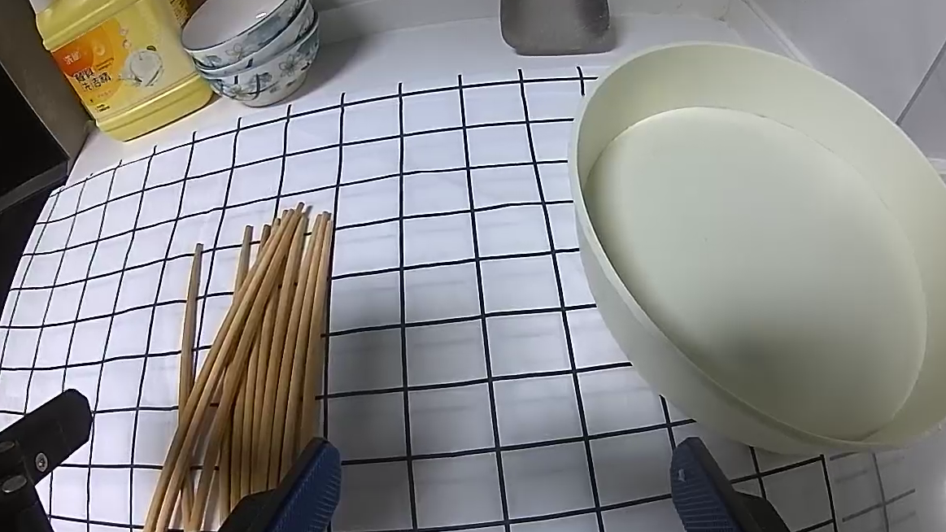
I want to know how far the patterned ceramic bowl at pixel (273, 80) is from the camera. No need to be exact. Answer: 351 mm from the camera.
